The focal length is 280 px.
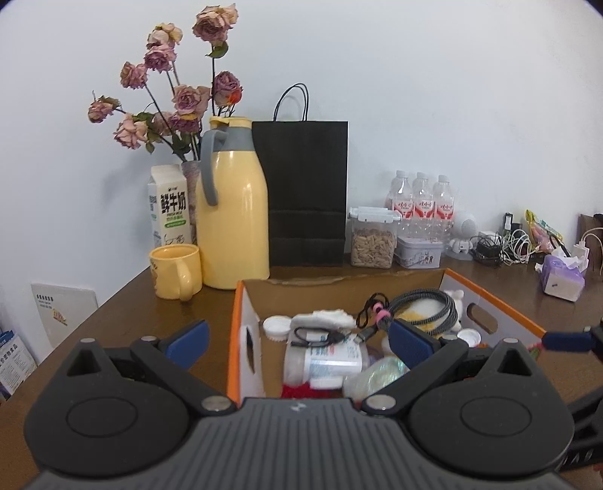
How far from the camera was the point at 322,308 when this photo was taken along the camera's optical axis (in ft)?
1.31

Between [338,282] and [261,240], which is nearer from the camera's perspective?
[338,282]

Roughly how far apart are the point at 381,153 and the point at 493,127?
402mm

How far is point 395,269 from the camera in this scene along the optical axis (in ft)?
2.02

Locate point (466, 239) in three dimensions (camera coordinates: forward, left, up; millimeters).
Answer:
(703, -477, 35)

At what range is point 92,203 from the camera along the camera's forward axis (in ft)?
2.31

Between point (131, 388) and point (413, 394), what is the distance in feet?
0.24

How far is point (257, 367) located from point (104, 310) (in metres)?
0.32

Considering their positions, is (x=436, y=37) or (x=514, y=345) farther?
(x=436, y=37)

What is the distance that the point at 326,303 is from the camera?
399 mm

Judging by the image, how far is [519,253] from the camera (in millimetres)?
658

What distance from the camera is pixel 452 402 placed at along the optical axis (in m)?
0.05

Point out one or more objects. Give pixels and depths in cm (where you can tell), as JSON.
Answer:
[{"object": "orange-rimmed cardboard box", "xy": [236, 331], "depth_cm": 24.9}, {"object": "yellow mug", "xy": [175, 272], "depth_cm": 43.4}, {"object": "coiled braided cable", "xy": [433, 305]}, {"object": "yellow thermos jug", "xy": [234, 210], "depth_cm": 47.2}, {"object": "white plastic bottle", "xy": [323, 361], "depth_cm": 25.3}, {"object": "brown table", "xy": [125, 301], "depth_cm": 43.4}]

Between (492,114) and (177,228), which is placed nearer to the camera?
(177,228)

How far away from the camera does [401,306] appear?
0.31 metres

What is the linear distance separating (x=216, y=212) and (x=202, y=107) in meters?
0.22

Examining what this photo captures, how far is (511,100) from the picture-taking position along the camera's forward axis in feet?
2.03

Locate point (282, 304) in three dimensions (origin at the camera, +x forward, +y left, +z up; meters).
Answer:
(0.389, 0.023, -0.073)
